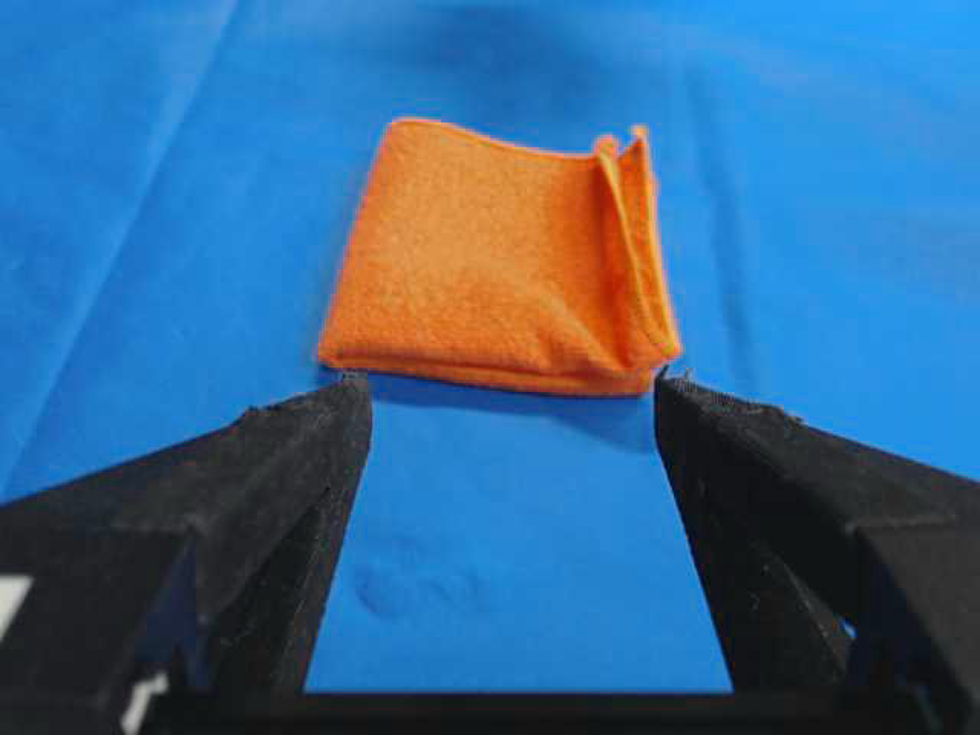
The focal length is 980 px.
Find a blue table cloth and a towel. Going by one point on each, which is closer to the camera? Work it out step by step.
Blue table cloth: at (189, 141), depth ≈ 50.0 cm
Towel: at (506, 264), depth ≈ 43.2 cm
Depths: 43.2 < 50.0
Answer: towel
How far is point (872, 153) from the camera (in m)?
0.537
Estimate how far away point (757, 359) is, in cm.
42.6
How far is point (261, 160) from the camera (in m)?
0.493
